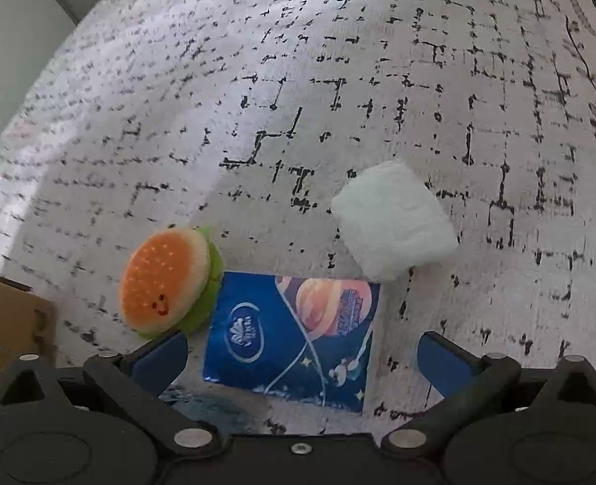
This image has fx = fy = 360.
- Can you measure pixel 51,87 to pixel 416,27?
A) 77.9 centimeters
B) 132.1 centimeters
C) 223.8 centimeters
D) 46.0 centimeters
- D
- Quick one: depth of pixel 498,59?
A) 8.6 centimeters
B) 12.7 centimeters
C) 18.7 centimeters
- C
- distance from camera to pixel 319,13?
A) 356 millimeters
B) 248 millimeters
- B
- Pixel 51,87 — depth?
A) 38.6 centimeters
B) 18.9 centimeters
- A
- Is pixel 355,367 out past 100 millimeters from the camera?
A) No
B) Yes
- B
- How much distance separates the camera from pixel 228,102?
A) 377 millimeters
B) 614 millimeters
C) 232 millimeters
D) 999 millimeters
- C
